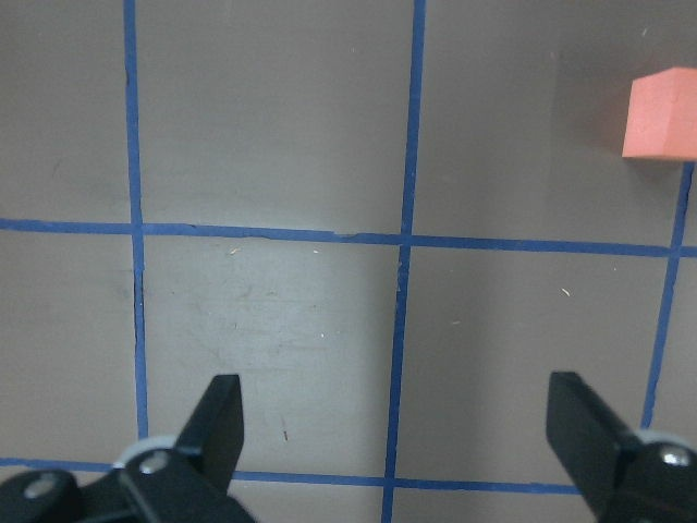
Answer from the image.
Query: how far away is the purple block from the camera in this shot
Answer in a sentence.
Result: I don't see any purple block in this image.
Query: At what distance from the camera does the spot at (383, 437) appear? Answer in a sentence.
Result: Looking through the camera, the spot at (383, 437) is about 489 mm away.
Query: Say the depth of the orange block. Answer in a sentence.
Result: Seen from the camera, the orange block lies at a depth of 383 mm.
